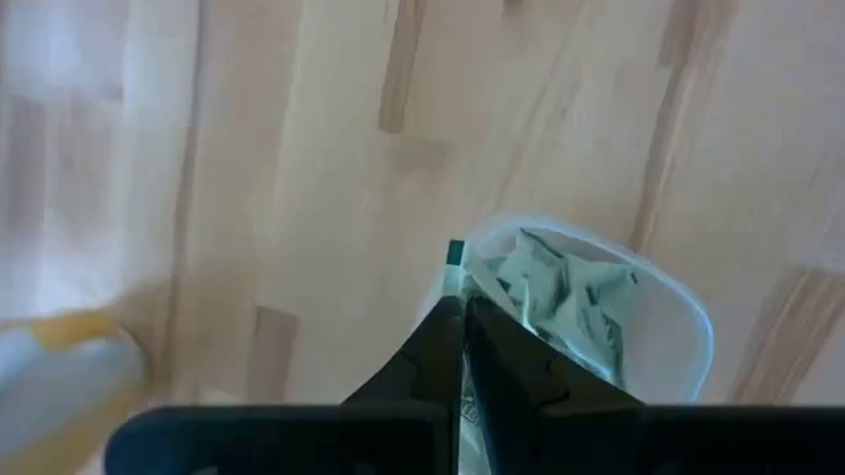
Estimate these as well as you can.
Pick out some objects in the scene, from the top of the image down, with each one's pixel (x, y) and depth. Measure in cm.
- clear plastic container: [668, 338], 18.3 cm
- white and yellow bottle: [69, 380], 17.7 cm

